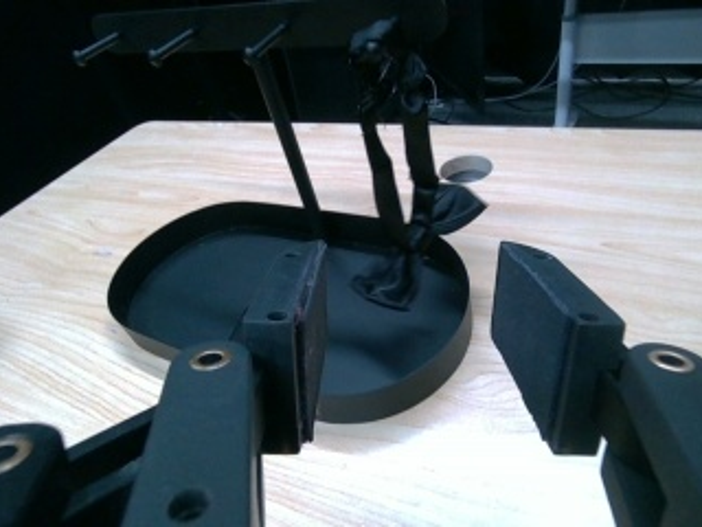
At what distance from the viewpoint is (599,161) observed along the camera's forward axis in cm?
41.1

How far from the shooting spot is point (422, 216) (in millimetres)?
288

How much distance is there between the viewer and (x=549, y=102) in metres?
1.830

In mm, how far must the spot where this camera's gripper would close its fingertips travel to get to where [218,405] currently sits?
60

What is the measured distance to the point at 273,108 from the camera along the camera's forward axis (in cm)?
32.0

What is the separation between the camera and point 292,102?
1641 mm

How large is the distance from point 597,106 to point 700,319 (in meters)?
1.739

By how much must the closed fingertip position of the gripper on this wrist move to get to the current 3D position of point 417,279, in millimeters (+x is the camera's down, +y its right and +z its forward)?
(3, 27, 174)

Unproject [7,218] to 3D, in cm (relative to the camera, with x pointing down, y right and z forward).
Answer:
(-5.5, -42.0, 60.0)

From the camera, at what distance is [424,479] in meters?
0.243

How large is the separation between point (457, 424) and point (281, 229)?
0.788 feet

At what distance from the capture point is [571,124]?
1611 mm

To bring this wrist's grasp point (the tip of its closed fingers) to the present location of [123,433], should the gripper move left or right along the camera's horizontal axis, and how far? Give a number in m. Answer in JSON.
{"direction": "left", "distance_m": 0.045}

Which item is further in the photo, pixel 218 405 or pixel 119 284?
pixel 119 284

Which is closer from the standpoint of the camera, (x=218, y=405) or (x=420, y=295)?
(x=218, y=405)

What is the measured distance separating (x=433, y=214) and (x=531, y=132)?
250 millimetres

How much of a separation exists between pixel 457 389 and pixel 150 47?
0.967 feet

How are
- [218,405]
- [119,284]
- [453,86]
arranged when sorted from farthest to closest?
[453,86] → [119,284] → [218,405]

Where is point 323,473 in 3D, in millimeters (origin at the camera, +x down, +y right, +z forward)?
(114, -15, 259)

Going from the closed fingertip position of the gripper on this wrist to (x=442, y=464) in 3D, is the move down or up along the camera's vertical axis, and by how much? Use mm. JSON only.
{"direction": "down", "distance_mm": 99}

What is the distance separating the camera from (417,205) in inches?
11.32

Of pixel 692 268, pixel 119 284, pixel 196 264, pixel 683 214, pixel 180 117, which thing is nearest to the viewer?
pixel 692 268

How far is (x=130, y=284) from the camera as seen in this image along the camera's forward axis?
0.413 meters

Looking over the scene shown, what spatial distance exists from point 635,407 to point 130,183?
2.055 feet

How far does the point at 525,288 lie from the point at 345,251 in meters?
0.305

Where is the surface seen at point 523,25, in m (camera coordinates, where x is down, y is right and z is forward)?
(-0.930, 0.673, 1.823)
